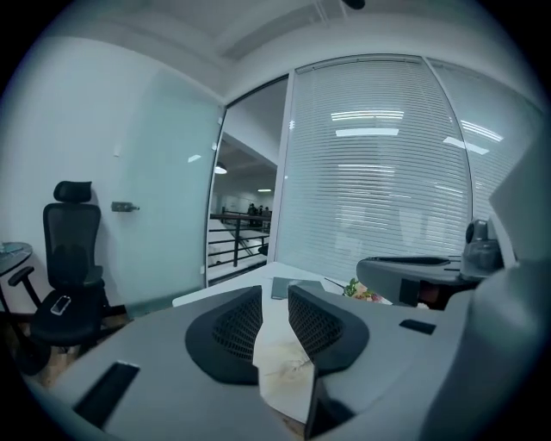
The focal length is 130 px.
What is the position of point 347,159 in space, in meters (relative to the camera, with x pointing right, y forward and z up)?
(0.388, 0.596, 0.330)

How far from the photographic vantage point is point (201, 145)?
1158 mm

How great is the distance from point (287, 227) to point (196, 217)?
1.03m

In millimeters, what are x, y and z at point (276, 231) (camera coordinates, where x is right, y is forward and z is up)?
(16, 817, -59)

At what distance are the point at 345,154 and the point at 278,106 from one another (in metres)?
2.24

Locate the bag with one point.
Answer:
[280,366]

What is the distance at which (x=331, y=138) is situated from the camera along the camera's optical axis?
63.4 centimetres

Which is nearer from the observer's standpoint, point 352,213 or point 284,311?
point 284,311

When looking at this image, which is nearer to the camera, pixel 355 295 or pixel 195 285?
pixel 355 295

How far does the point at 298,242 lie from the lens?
0.74 metres

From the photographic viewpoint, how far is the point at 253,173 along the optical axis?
10.557 ft

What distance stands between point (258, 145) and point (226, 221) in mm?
1528

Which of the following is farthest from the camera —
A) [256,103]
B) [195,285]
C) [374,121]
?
[256,103]

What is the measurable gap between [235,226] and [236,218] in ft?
0.63

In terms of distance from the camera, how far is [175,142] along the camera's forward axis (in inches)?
36.52

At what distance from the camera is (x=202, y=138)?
1148 millimetres

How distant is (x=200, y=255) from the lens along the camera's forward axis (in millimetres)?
1344

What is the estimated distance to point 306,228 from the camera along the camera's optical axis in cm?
72.2
